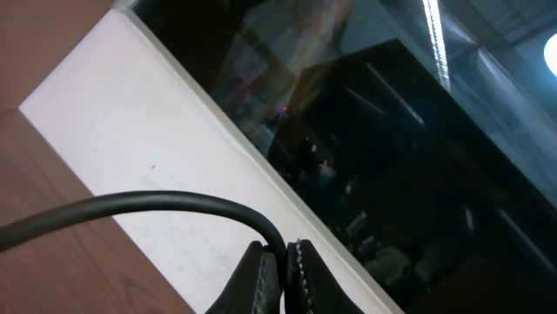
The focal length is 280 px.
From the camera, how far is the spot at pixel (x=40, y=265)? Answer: about 0.480 m
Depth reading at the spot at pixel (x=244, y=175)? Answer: about 0.673 m
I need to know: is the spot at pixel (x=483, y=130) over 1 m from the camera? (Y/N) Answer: N
